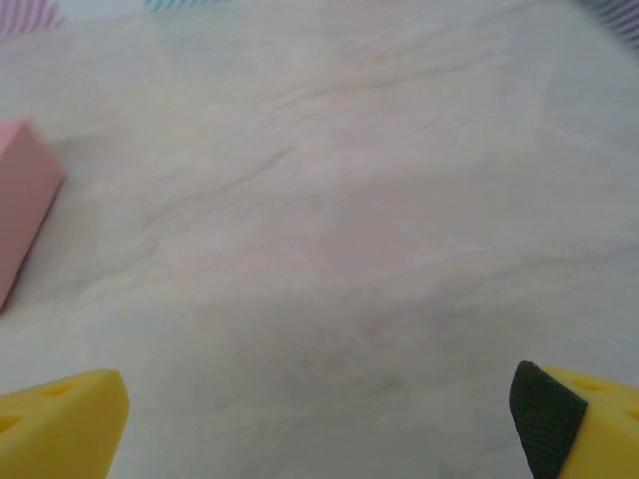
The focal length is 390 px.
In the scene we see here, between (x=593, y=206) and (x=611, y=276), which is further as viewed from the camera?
(x=593, y=206)

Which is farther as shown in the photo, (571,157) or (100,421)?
(571,157)

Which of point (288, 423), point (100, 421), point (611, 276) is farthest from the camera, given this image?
point (611, 276)

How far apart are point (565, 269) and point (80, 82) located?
14.55 inches

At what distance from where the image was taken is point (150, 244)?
208mm

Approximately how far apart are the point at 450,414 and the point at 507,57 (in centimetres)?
25.6

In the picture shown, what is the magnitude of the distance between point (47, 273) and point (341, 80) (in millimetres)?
224

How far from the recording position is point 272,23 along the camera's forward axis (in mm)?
350

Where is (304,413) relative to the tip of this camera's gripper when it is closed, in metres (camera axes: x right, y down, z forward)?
(-0.006, 0.031, 0.057)

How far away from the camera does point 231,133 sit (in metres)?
0.259

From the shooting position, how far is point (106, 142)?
0.268 meters

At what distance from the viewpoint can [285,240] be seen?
200mm

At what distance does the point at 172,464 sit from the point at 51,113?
0.919ft

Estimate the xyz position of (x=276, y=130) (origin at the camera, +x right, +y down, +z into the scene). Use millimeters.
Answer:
(-25, -72, 256)

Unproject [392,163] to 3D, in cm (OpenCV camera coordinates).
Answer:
(4.5, -4.5, 22.7)

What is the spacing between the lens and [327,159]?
0.234m

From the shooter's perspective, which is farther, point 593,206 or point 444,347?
point 593,206

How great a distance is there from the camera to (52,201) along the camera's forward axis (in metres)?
0.237

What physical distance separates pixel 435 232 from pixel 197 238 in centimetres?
12.3

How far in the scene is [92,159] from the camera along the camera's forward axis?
0.258 m

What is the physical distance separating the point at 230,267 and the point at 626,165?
21.6 cm

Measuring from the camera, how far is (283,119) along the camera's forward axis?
263 millimetres

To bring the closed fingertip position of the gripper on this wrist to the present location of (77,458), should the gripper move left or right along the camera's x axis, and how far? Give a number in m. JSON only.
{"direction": "left", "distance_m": 0.048}

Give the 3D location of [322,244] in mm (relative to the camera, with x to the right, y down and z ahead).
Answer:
(4, 2, 197)

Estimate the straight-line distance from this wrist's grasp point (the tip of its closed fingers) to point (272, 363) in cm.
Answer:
7.4

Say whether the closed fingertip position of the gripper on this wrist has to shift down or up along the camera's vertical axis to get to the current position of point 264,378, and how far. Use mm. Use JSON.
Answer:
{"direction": "down", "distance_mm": 21}

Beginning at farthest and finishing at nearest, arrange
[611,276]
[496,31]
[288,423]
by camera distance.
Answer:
[496,31] > [611,276] > [288,423]
